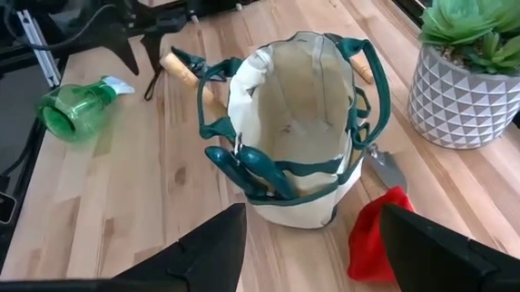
Operator: Would moving the gripper 20 centimetres in its pointing direction leave it still before the metal trowel blade? Format: JSON
Robot: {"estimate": true}
Operator: In the wrist view, how should the gripper be shifted to sit in line with the wooden tool handle at <171, 63>? Answer in centimetres. Format: JSON Use signs: + is right and down.
Robot: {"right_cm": -13.4, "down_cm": -4.7}
Operator: how far is the metal trowel blade off the gripper centerline, left or right? Answer in centimetres. Format: JSON Positive means right.
Robot: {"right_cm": 11.1}
Operator: Would the hand remain short of the wooden tool handle at <171, 63> following a 10 centimetres forward move along its axis? Format: JSON
Robot: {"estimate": true}
Operator: What's the approach-axis offset to the bag at <294, 131> from the fingertips? Answer in centimetres. Format: JSON
Robot: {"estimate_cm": 33.9}
Operator: The bag at <294, 131>, left or right of the fingertips, and how much? Answer in centimetres. Format: JSON Count right as positive.
Robot: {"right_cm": -0.6}
